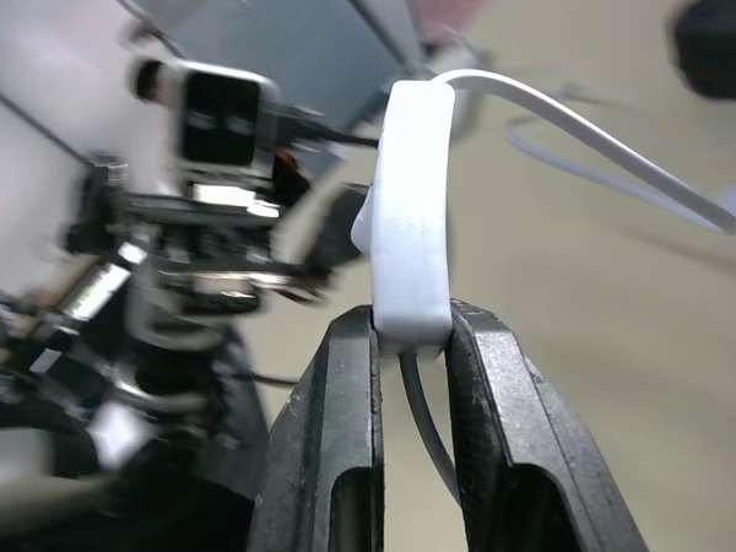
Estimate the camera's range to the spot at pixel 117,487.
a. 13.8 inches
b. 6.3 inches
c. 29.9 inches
a
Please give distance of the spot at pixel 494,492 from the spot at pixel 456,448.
0.6 inches
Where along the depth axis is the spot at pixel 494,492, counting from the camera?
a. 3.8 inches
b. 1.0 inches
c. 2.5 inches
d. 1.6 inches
c
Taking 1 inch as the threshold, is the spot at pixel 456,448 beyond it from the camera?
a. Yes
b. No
a
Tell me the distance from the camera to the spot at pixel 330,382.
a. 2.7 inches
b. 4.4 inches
a
